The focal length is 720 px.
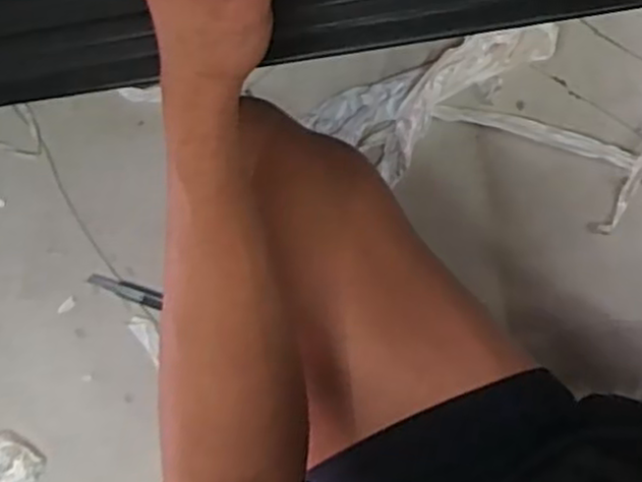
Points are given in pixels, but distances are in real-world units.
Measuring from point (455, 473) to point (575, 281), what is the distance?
1.221 feet

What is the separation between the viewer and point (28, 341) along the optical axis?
960 millimetres

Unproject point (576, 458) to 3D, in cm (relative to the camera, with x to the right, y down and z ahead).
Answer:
(16.6, 13.8, 46.9)

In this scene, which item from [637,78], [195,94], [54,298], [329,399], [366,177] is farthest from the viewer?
[54,298]

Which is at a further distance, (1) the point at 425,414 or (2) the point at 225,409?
(1) the point at 425,414

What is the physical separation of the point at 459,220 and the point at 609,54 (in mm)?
252

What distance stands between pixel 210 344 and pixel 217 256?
0.05 meters

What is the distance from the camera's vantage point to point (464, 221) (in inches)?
32.02

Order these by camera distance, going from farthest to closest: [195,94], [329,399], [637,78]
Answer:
[637,78] → [329,399] → [195,94]

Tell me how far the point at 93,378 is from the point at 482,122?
58.9 centimetres

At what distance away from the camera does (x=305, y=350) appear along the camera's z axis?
50.2cm

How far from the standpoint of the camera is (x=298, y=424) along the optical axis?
463mm

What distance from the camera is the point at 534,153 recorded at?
783 mm

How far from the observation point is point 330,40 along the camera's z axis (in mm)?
449

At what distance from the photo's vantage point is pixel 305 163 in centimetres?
54.9

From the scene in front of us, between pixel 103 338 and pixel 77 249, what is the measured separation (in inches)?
4.61

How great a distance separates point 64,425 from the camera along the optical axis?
996 millimetres

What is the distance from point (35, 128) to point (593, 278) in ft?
2.30

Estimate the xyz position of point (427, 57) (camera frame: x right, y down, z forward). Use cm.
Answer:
(12.2, -20.9, 79.1)

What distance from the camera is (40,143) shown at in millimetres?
938

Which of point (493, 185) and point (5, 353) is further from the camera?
point (5, 353)

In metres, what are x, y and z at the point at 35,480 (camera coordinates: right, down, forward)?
(-0.355, 0.296, 0.993)

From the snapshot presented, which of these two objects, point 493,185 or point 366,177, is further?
point 493,185
